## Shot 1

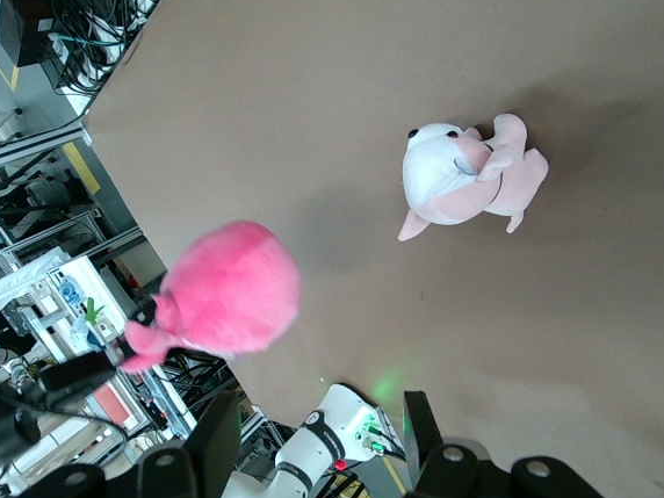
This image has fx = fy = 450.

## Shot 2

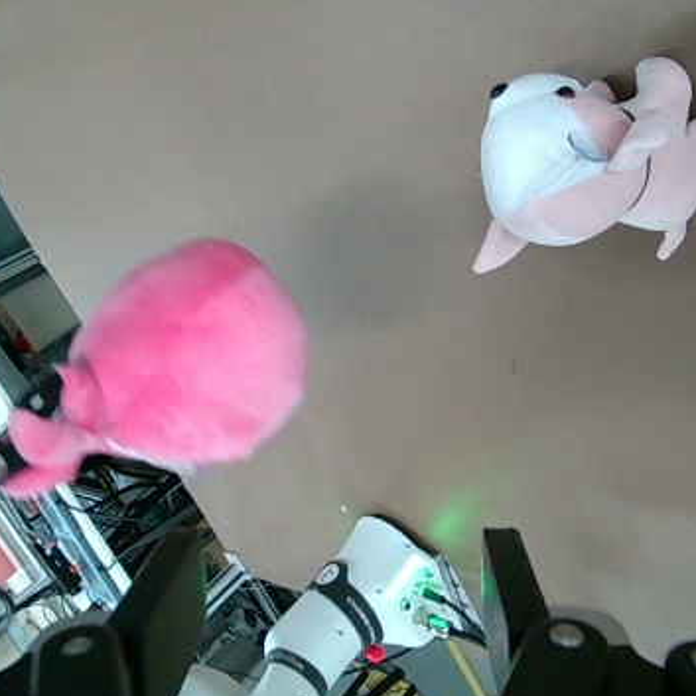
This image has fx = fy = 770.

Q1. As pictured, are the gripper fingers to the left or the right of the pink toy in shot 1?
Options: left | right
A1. left

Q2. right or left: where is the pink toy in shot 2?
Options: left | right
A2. right

